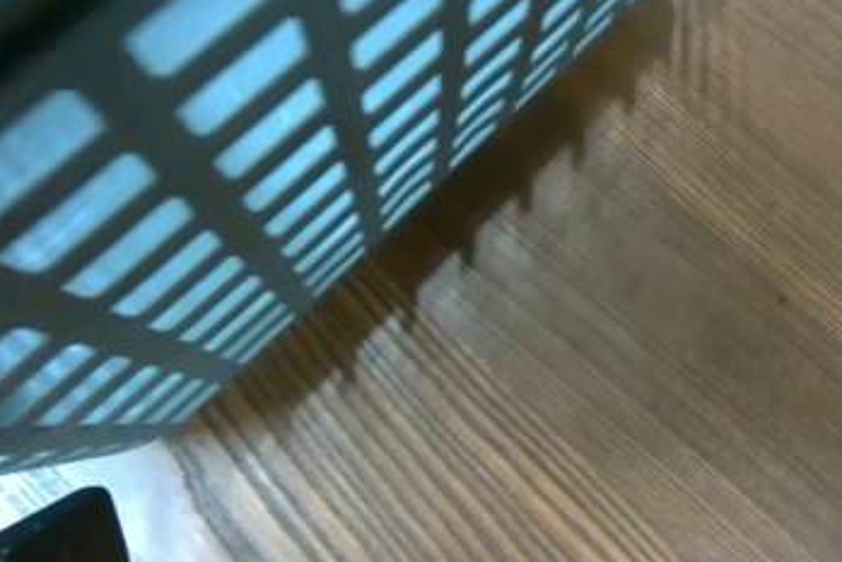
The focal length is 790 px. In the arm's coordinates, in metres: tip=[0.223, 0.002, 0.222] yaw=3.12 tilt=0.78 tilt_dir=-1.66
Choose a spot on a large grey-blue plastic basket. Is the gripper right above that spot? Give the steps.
Large grey-blue plastic basket: at (145, 47)
Spot straight below the gripper: (476, 519)
Gap right in the picture ≈ -0.054 m
Gap up in the picture ≈ 0.065 m
Picture right, in the arm's axes = (cos(yaw), sin(yaw)) = (cos(3.12), sin(3.12)) = (-1.000, 0.022)
Picture up, in the arm's axes = (-sin(yaw), cos(yaw)) = (-0.022, -1.000)
Move = gap right × picture right + gap up × picture up = -0.054 × (-1.000, 0.022) + 0.065 × (-0.022, -1.000) = (0.053, -0.066) m
Target = tip + move = (0.223, 0.002) + (0.053, -0.066) = (0.276, -0.064) m
Distance to move = √(0.053² + (-0.066)²) = 0.085 m
Lined up (within 0.02 m)? 0.085 ≥ 0.02, so no
